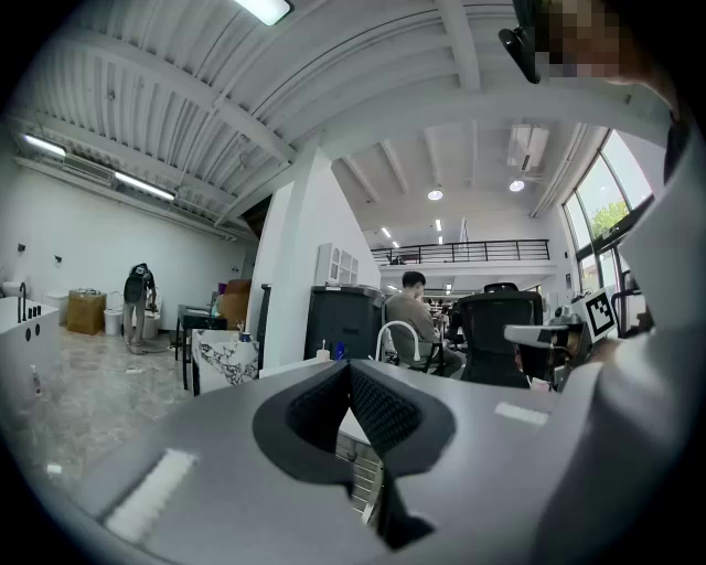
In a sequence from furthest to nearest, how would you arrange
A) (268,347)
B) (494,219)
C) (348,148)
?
(494,219)
(348,148)
(268,347)

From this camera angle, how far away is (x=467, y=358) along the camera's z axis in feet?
2.893

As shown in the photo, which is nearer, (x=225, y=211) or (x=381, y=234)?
(x=225, y=211)

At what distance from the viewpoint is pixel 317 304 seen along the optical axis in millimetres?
1361

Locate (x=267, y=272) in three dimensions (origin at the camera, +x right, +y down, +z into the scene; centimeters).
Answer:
(-102.7, -8.3, 199.1)

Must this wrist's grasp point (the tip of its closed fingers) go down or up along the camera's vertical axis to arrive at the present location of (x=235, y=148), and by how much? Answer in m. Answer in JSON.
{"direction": "up", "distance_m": 1.671}

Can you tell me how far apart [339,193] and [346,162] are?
107.35 inches

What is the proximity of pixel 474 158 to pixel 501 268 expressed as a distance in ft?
12.976

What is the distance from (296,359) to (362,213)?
707.5cm

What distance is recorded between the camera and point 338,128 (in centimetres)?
132.9

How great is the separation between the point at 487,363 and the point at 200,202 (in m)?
4.597

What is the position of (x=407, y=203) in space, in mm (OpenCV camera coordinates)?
(2467, -3134, 6389)

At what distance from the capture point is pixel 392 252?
23.851ft

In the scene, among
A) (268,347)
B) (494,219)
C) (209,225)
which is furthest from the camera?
(494,219)

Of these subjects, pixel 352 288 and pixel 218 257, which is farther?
pixel 218 257

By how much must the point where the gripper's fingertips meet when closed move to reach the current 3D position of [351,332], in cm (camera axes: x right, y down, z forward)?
(1.3, 34.0, 106.1)

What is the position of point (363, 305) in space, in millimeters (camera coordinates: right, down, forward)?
(109, 195, 1201)

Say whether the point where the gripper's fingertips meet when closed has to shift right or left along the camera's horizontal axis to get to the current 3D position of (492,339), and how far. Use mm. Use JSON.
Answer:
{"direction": "right", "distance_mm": 775}

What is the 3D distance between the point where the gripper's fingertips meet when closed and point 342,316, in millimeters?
1141

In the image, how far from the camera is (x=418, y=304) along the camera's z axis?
1.320 meters

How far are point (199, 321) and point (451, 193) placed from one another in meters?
7.954

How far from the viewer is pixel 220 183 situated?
2.116m

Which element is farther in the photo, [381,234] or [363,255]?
[381,234]

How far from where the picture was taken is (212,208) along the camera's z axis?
106.47 inches

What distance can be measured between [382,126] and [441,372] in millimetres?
2216

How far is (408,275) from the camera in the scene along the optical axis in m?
1.516

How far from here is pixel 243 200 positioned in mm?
2281
